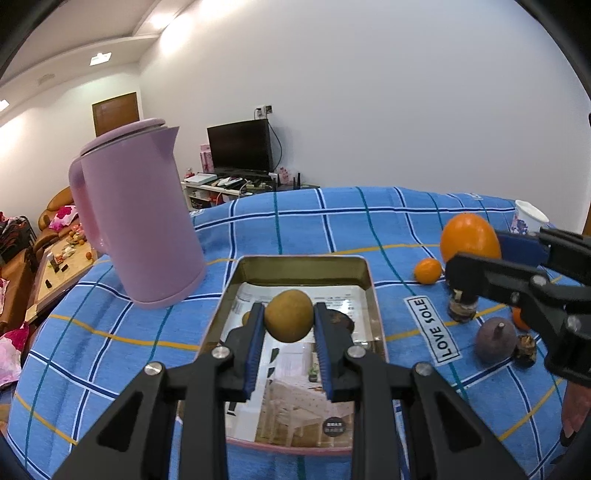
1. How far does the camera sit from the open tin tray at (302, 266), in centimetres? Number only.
27
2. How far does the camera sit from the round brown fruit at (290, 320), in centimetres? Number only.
10
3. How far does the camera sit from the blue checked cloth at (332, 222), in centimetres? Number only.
36
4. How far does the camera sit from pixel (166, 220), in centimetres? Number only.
23
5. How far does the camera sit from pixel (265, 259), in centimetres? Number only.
26
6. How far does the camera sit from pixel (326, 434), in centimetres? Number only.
13
